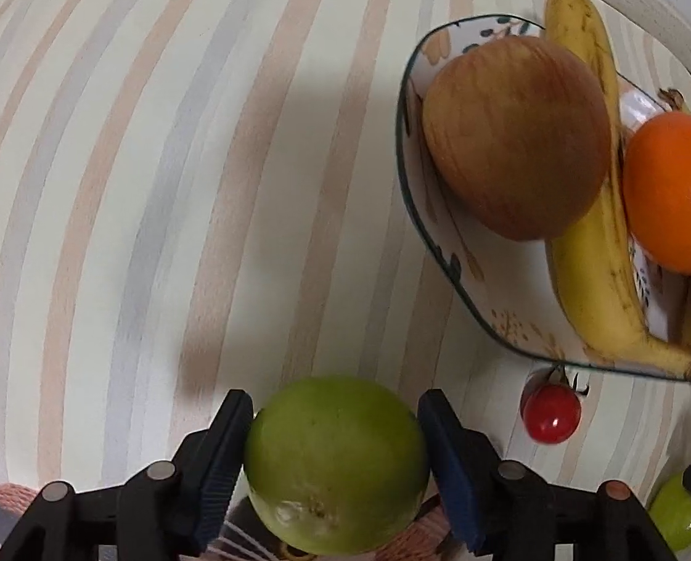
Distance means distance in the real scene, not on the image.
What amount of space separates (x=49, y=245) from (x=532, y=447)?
0.23 metres

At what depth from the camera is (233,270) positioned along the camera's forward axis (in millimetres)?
135

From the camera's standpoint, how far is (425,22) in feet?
0.53

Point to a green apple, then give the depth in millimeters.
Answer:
[336, 464], 78 millimeters

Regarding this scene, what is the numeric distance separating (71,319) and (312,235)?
0.10 meters

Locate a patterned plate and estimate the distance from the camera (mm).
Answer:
[413, 187], 119 mm

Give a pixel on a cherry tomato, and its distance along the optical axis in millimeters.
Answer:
(550, 412), 129 millimeters

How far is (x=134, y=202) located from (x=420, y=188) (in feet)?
0.36

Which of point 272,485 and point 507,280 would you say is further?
point 507,280

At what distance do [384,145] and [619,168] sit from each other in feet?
0.32

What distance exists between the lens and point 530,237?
110 millimetres

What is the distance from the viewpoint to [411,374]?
0.463ft

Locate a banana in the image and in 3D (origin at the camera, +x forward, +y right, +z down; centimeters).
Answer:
(595, 224), at (11.5, 9.1, -2.1)

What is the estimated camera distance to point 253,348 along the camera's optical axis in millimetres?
134

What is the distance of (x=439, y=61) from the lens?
13.2 cm

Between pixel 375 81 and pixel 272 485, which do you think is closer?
pixel 272 485

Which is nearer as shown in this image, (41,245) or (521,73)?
(521,73)

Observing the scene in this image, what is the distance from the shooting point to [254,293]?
0.14m

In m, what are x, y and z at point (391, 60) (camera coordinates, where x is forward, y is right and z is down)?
(0.154, 0.022, -0.103)

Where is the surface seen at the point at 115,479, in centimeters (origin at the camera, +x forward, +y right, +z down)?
(11.9, -9.5, 8.1)

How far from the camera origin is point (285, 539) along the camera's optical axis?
0.265ft

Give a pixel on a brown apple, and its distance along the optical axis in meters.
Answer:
[515,139], 0.086 meters
